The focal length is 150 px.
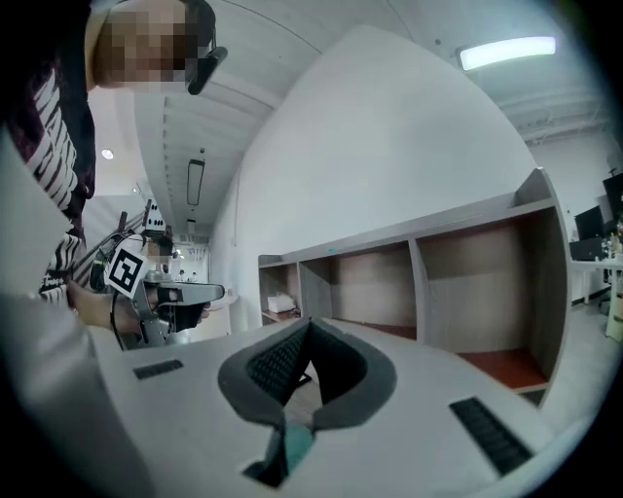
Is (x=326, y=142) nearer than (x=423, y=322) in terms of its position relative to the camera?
No

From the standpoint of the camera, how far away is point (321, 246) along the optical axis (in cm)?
54.1

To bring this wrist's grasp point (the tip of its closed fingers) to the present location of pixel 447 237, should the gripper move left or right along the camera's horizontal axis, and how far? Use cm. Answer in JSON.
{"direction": "right", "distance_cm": 29.0}

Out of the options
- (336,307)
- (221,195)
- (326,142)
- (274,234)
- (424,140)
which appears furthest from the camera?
(221,195)

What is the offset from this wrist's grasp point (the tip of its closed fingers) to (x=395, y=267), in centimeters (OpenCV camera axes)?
(22.5, 0.2, 24.1)

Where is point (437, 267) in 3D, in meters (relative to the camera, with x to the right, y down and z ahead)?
(0.287, 0.048, 0.272)

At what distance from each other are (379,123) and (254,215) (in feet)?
3.296

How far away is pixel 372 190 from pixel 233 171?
2416 mm

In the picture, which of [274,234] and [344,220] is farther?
[274,234]

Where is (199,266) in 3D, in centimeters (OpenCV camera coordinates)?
(-417.9, 72.4, 469.5)

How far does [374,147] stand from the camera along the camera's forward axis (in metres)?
0.398

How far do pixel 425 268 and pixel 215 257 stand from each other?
11.400 feet

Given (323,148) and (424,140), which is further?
(323,148)

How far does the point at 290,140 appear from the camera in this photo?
2.594 feet

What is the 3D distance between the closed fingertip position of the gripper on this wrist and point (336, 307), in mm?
413

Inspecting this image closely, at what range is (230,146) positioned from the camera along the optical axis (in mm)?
1571

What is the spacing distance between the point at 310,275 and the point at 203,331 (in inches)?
38.03

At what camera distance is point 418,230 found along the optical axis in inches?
12.08

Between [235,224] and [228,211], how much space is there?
0.626 meters

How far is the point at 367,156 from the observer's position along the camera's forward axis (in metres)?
0.416

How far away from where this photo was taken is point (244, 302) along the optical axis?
1201 millimetres

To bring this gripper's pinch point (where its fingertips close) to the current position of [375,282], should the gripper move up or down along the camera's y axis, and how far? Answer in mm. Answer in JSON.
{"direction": "down", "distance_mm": 48}

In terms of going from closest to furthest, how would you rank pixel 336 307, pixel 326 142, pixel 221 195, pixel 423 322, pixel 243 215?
pixel 423 322 → pixel 336 307 → pixel 326 142 → pixel 243 215 → pixel 221 195

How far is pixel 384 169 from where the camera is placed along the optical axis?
377 millimetres

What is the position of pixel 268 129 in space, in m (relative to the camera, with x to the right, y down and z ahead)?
(-0.403, -1.100, 1.140)

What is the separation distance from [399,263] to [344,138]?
0.495 metres

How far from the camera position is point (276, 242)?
31.67 inches
